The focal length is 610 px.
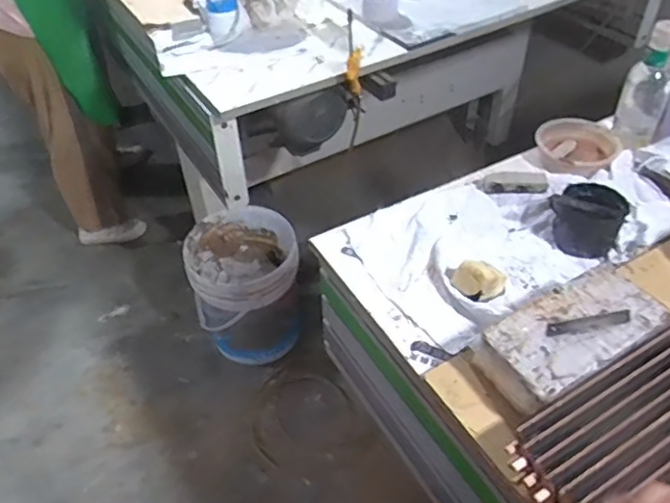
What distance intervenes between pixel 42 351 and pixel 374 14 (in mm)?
1382

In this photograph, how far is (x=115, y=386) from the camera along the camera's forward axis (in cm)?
174.0

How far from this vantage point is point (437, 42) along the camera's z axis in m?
1.33

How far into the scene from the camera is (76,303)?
1966 millimetres

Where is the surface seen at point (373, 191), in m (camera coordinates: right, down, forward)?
(0.131, -0.207, 2.092)

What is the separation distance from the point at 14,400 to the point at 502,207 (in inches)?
59.13

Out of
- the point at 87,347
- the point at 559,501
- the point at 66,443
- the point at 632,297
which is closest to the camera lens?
the point at 559,501

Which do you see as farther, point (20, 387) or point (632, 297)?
point (20, 387)

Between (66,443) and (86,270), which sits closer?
(66,443)

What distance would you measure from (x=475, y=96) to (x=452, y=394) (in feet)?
5.74

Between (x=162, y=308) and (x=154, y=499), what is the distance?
0.60 meters

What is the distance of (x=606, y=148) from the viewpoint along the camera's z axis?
3.372 ft

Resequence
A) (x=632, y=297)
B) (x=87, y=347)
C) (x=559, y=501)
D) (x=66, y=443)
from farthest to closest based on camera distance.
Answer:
(x=87, y=347) > (x=66, y=443) > (x=632, y=297) > (x=559, y=501)

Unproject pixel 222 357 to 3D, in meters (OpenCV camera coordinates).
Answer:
(-0.332, 0.314, 1.788)

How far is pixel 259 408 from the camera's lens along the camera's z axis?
5.582 ft

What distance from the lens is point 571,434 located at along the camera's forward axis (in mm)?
593

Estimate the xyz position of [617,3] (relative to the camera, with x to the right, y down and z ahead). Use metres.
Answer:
(0.821, -0.721, 1.777)

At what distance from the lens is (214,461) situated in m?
1.58

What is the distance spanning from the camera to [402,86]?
1984 mm

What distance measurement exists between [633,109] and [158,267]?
1.52m

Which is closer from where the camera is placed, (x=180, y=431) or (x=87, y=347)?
(x=180, y=431)

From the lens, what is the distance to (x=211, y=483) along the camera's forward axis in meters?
1.53

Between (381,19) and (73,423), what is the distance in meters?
1.32
